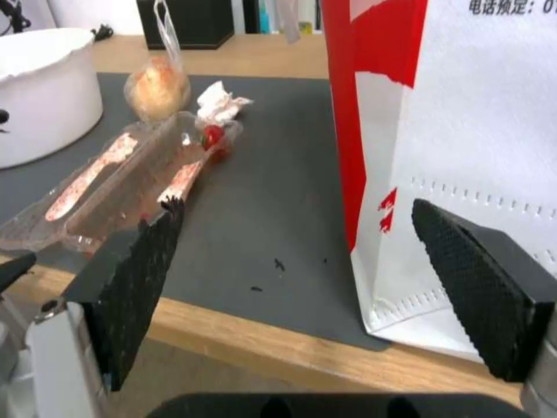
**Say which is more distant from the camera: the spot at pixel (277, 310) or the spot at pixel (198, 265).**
The spot at pixel (198, 265)

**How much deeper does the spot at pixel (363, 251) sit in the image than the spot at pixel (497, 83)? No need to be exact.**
8 cm

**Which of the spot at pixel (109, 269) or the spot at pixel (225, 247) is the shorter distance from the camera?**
The spot at pixel (109, 269)

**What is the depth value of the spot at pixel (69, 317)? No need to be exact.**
7 cm

